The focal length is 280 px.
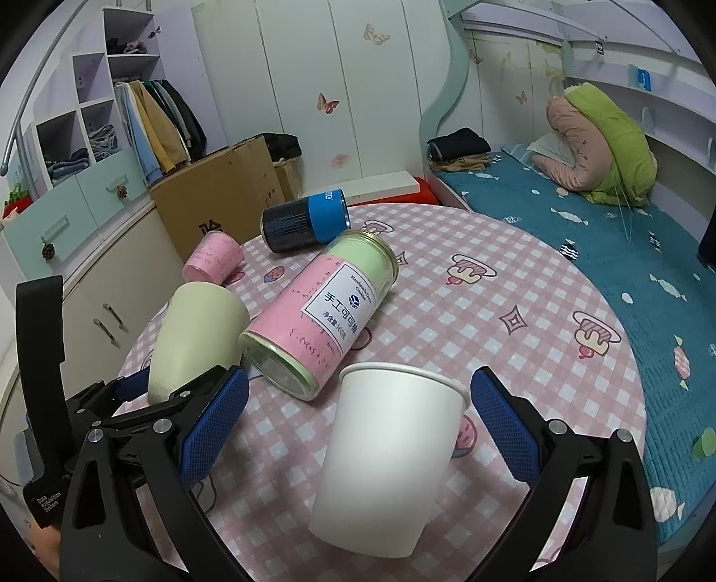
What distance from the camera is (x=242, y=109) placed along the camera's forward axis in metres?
1.22

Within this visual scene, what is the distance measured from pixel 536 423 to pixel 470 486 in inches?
3.55

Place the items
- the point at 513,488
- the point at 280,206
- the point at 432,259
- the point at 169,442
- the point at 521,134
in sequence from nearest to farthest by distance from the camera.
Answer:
the point at 169,442 → the point at 513,488 → the point at 432,259 → the point at 280,206 → the point at 521,134

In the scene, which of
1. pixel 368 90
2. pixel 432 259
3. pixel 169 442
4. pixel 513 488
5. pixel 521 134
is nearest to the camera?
pixel 169 442

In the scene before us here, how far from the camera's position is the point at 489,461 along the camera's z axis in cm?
13.0

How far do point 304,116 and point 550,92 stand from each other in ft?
5.32

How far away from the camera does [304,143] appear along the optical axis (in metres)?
1.41

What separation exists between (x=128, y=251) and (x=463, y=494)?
42.78 inches

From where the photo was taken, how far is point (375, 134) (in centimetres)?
140.4

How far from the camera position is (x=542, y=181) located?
1074mm

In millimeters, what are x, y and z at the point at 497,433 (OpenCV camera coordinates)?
(51, 52, 82)

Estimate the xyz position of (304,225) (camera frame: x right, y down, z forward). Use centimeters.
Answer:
(-6.4, -8.0, 32.9)

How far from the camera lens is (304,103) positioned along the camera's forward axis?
4.118 ft

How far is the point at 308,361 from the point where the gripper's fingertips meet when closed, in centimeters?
4.4

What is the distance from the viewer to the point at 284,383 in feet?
0.61

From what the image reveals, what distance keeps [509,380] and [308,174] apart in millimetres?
1607

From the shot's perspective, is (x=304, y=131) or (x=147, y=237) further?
(x=304, y=131)

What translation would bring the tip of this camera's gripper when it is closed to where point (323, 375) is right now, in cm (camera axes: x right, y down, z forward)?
(-2.2, 1.7, 4.1)

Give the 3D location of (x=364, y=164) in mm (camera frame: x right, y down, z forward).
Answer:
(41, -750, 1516)

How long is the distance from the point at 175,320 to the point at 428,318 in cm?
20.9

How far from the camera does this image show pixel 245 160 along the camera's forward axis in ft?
2.74

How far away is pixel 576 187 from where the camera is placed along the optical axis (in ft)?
2.96

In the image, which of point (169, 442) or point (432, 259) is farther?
point (432, 259)

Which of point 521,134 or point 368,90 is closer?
point 368,90

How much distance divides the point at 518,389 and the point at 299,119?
160.6 cm

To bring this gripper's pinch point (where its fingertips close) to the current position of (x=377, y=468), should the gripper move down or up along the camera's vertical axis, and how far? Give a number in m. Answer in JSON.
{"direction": "down", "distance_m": 0.036}

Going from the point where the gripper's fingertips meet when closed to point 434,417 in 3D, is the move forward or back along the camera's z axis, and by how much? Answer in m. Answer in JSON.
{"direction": "back", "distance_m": 0.020}
